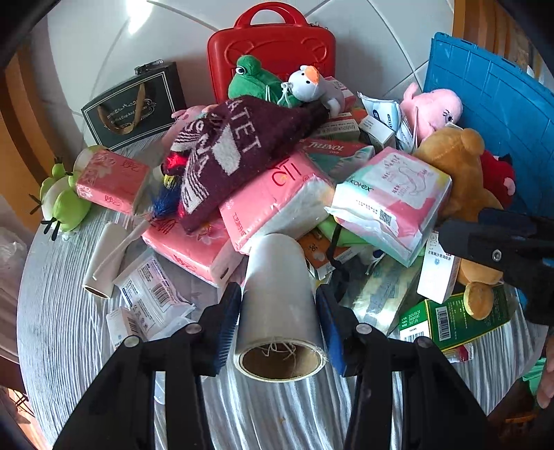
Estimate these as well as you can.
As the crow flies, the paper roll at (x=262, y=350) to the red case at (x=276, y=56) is 20.2 in.
